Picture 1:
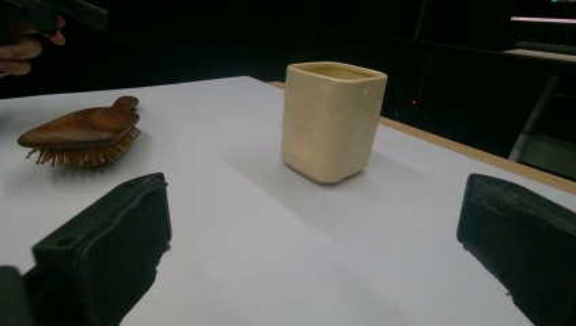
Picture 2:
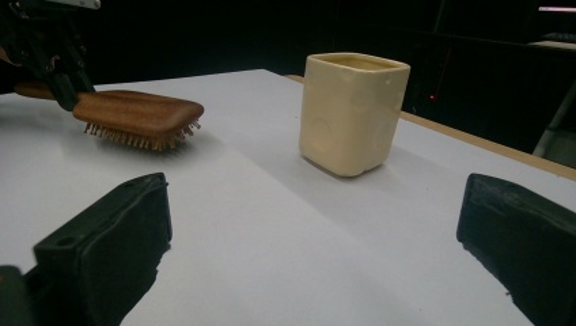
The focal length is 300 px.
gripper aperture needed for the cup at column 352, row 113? around 0.097 m
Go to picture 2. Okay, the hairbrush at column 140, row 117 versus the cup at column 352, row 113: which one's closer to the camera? the cup
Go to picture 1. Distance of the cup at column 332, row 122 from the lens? around 0.273 m
